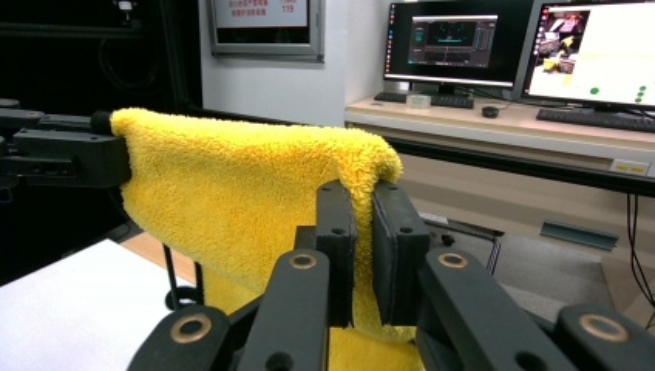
Give the depth of the keyboard at [595, 118] relative to the camera. Measure in centimetres. A rough figure will do.
120
Along the viewing direction, how far away is the point at [340, 200]? Measure in centimetres. A rough figure will do.
9
distance from camera to the towel at [240, 192]? Measure in centimetres. A rough figure will do.
13
Is the point at [471, 271] less than 3.8 cm away from where the picture was taken?
No.
Measure the towel at [240, 192] to the point at [623, 277], straight line. Measure in centimetres. A rough figure will do.
178
